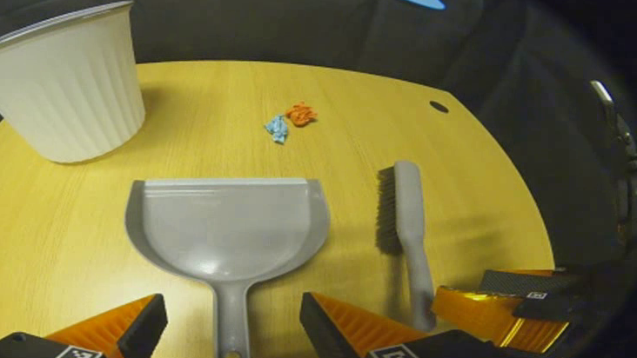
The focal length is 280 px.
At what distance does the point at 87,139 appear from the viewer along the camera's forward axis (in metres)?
0.264

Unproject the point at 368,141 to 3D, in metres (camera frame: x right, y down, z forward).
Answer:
(0.088, -0.073, 0.471)

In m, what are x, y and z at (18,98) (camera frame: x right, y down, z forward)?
(-0.297, -0.114, 0.150)

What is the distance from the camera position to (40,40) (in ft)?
0.408

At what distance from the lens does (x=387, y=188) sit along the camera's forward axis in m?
0.392

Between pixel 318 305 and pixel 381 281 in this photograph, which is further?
pixel 381 281

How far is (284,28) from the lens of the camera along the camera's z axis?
0.585 meters

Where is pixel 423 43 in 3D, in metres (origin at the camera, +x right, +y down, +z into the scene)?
(0.335, -0.434, 0.677)

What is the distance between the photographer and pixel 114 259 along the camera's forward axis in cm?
21.7

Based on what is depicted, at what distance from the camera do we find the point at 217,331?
173 mm

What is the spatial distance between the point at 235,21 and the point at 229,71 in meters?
0.157

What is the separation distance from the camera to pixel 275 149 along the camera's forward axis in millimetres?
397

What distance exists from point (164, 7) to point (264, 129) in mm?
428

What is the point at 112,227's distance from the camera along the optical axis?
241 mm

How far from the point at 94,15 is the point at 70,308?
343mm

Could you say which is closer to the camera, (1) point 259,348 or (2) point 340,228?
(1) point 259,348

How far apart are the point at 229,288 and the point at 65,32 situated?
0.323m

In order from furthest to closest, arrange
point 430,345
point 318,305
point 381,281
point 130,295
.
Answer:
point 381,281
point 130,295
point 318,305
point 430,345

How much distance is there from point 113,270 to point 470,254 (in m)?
0.462

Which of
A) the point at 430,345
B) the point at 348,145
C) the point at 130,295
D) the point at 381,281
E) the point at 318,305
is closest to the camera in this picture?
the point at 430,345

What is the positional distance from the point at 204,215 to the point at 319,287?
0.154 meters

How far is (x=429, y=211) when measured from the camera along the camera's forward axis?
0.392 metres

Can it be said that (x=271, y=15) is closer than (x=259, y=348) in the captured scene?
No
